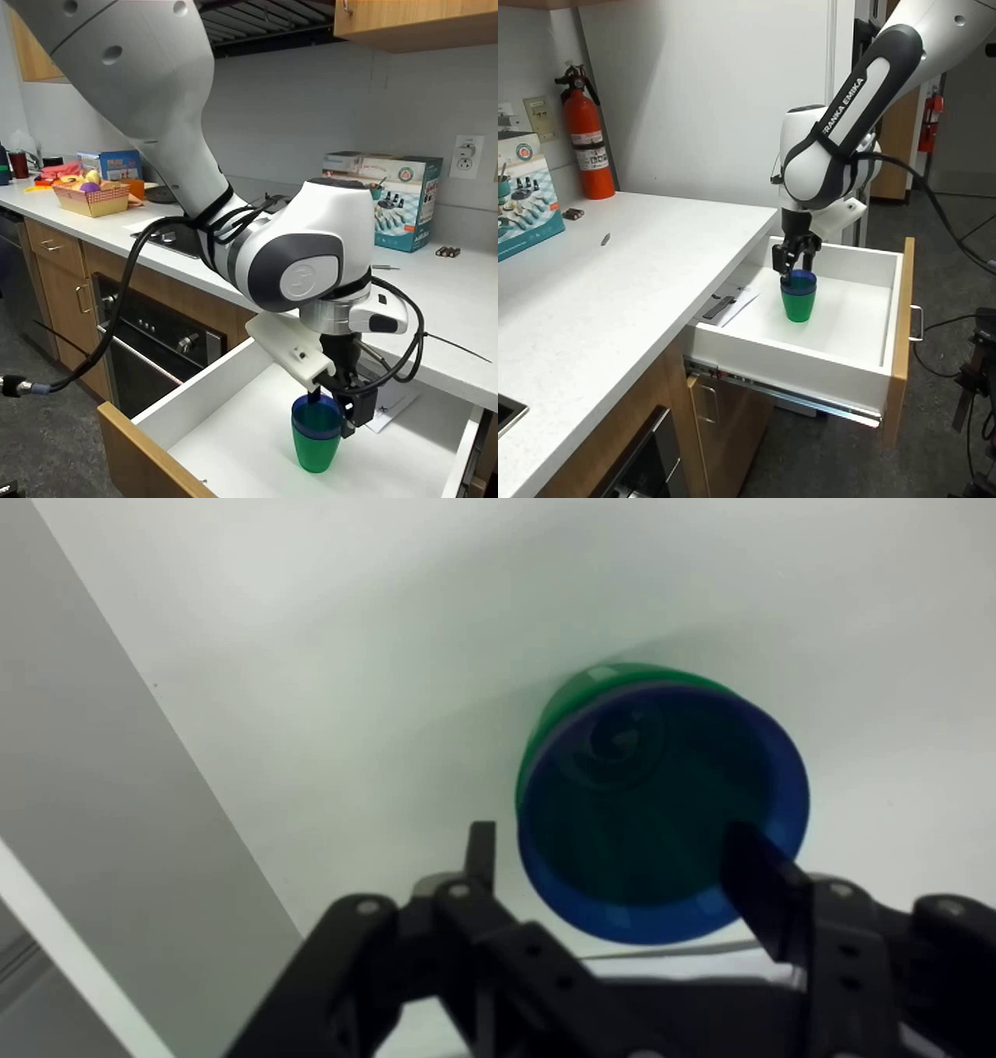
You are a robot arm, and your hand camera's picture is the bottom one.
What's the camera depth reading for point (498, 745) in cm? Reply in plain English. Roughly 25.3 cm from the viewpoint.
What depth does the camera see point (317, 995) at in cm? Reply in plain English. Roughly 9.0 cm.
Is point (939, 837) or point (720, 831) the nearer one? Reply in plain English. The closer one is point (720, 831).
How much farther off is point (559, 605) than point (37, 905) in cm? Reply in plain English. 5.3 cm.
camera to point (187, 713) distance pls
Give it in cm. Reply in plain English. 25.3 cm, roughly.
